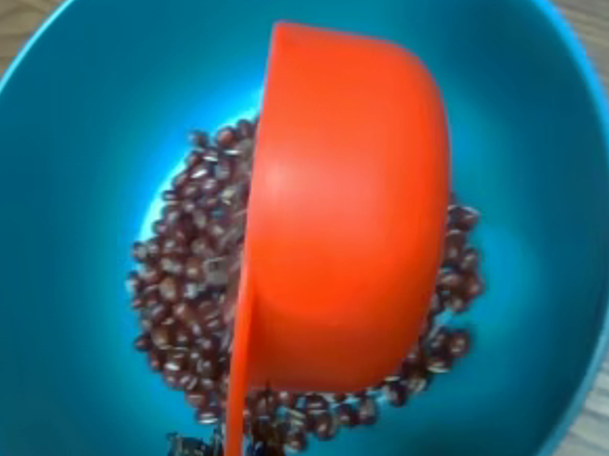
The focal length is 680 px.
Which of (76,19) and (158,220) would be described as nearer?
(76,19)

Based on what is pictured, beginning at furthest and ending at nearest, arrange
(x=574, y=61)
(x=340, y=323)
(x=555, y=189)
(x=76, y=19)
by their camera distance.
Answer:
(x=76, y=19), (x=555, y=189), (x=574, y=61), (x=340, y=323)

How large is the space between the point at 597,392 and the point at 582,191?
96 mm

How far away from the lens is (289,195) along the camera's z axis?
0.094 meters

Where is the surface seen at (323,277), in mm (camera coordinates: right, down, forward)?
(2, 7, 95)

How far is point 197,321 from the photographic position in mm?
214

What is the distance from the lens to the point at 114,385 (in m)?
0.205

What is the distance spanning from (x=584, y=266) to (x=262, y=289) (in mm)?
84

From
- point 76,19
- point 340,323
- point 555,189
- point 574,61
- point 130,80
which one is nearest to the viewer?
point 340,323

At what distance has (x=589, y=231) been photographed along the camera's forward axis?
14.7 cm

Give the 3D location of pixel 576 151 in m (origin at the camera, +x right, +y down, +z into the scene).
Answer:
(0.057, -0.016, 0.149)

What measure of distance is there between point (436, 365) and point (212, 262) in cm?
7.6

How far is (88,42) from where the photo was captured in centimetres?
19.6

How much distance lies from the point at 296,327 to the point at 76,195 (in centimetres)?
14.0

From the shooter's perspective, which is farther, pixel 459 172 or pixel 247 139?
pixel 247 139

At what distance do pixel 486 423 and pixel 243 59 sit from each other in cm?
13.1

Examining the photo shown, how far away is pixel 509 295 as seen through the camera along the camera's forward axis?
0.607ft

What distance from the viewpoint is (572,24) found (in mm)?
251

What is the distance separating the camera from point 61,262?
0.209 m

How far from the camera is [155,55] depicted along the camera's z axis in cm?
21.0

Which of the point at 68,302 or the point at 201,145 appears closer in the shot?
the point at 68,302

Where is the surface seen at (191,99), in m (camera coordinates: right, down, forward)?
(-0.038, -0.043, 0.226)

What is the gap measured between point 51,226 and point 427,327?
0.118 metres
